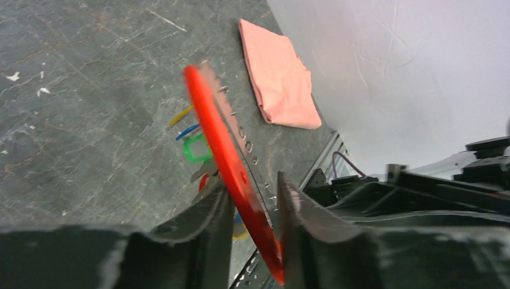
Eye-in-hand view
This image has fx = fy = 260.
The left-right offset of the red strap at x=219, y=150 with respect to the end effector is 1.4 cm left.
